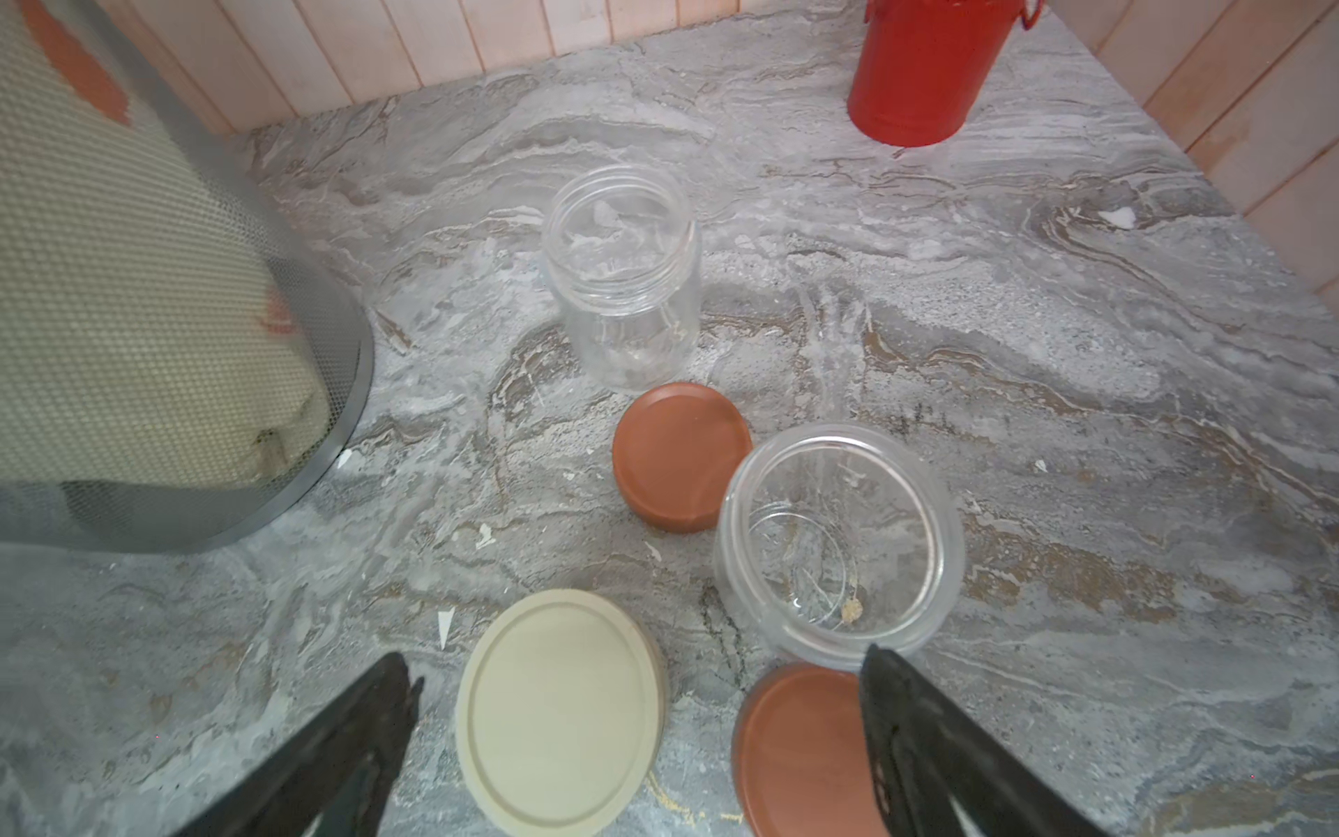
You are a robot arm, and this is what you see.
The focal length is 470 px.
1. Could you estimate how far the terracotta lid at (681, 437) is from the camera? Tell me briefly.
Somewhere near 28.0 centimetres.
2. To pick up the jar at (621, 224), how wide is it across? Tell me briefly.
Somewhere near 7.7 centimetres.
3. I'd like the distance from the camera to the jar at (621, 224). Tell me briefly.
Around 24.8 centimetres.
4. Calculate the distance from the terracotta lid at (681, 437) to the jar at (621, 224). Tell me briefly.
Best guess: 11.7 centimetres.
